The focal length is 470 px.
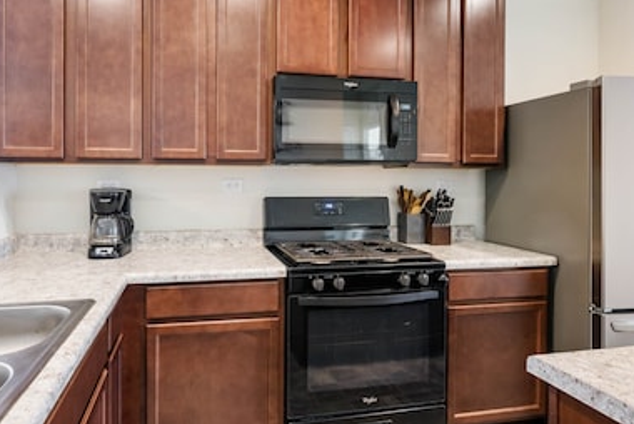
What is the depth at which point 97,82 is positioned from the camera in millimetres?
2103

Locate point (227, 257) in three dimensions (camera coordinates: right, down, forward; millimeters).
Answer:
(-439, 214, 2275)

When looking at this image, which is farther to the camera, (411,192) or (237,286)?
(411,192)

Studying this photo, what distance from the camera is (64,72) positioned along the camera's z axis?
6.74 feet

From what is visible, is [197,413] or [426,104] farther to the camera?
[426,104]

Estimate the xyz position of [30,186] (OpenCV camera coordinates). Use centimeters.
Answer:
(-151, -14, 236)

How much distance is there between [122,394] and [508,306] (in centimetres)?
185

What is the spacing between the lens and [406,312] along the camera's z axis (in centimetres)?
226

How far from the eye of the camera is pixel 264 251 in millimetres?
2492

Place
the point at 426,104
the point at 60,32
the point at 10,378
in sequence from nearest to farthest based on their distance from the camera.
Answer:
the point at 10,378 → the point at 60,32 → the point at 426,104

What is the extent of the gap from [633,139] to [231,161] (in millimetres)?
1885

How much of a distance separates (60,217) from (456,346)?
2.13m

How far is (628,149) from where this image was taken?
2.23m

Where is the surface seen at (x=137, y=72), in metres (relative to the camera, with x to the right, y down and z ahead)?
(-0.87, -0.68, 2.15)

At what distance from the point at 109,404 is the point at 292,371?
0.78m

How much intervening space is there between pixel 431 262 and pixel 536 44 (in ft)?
6.31

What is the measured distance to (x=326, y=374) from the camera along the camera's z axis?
2.17 metres

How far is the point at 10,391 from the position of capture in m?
0.88

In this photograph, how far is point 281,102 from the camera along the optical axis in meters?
2.30

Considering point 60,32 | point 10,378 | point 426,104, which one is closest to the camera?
point 10,378

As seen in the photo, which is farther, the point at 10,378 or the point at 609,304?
the point at 609,304

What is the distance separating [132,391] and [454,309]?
1.52 metres

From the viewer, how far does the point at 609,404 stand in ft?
2.97
